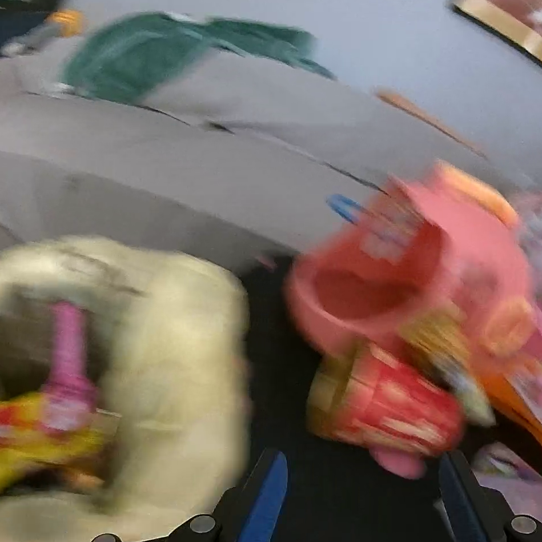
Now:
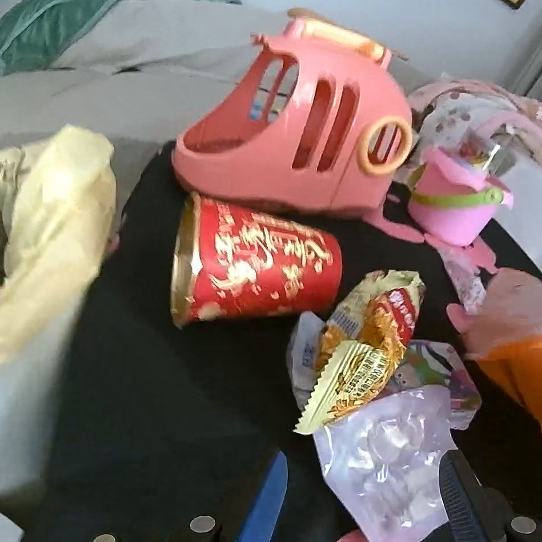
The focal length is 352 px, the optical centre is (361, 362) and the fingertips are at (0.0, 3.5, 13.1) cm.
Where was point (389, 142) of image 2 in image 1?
[513, 323]
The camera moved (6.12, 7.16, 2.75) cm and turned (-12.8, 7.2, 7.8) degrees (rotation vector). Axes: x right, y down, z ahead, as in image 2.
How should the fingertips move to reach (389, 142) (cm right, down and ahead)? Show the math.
Same point in image 1: (513, 323)
Lens distortion: too large to triangulate
Depth by eye ≈ 25.6 cm
Right of the camera ≈ 2.4 cm
Down from the camera ≈ -18.7 cm
Offset = (right, down, depth) − fingertips = (2.4, -18.7, 25.6) − (0.0, 3.5, 13.1) = (2.4, -22.2, 12.5) cm
Between the fingers? no
